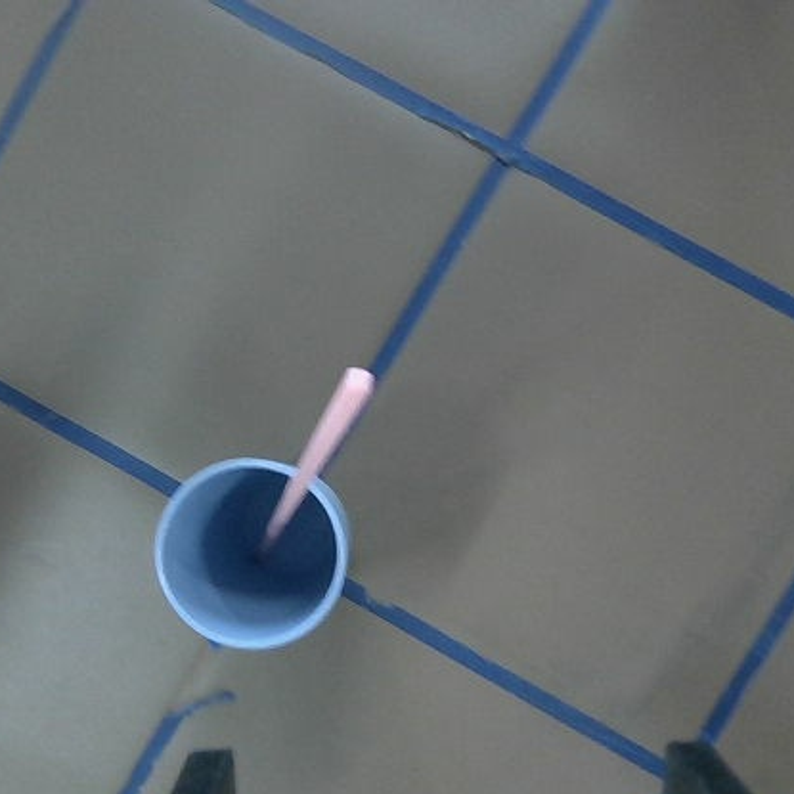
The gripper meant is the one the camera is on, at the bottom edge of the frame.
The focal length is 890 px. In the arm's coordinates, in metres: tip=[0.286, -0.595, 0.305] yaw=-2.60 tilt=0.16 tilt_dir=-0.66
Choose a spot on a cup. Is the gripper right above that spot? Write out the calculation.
Cup: pixel (247, 601)
Going straight down, the gripper lands at: (441, 589)
Gap right in the picture ~ -0.092 m
Gap up in the picture ~ 0.002 m
Picture right, in the arm's axes = (cos(yaw), sin(yaw)) = (cos(-2.60), sin(-2.60)) = (-0.857, -0.516)
Picture up, in the arm's axes = (-sin(yaw), cos(yaw)) = (0.516, -0.857)
Move = gap right * picture right + gap up * picture up = -0.092 * (-0.857, -0.516) + 0.002 * (0.516, -0.857) = (0.080, 0.046) m
Goal = tip + move = (0.286, -0.595) + (0.080, 0.046) = (0.366, -0.549) m
Length of the move = sqrt(0.080**2 + 0.046**2) = 0.092 m
Lined up (within 0.02 m)? 0.092 >= 0.02, so no
